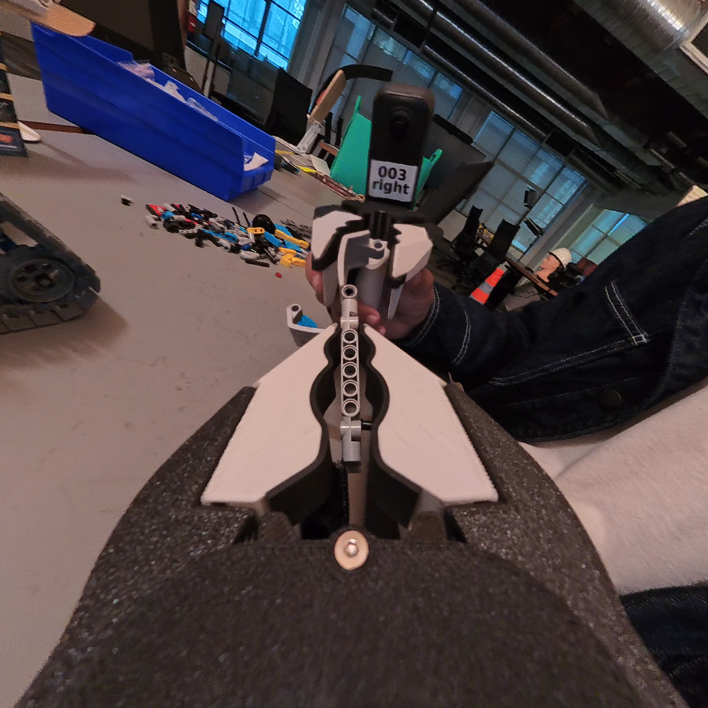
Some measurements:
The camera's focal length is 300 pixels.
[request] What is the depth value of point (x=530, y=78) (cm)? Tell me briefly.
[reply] In this image, the depth of point (x=530, y=78) is roughly 415.4cm.
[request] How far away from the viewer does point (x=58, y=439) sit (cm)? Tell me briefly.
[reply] In this image, the depth of point (x=58, y=439) is roughly 15.1cm.
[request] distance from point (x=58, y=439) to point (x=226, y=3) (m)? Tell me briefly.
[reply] The segment joining point (x=58, y=439) and point (x=226, y=3) has a length of 7.304m.
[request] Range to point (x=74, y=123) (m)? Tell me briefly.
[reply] From the viewpoint of this photo, point (x=74, y=123) is 0.452m away.
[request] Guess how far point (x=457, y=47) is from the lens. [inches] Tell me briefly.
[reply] The camera is separated from point (x=457, y=47) by 173.2in.
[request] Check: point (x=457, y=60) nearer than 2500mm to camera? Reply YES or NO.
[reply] NO
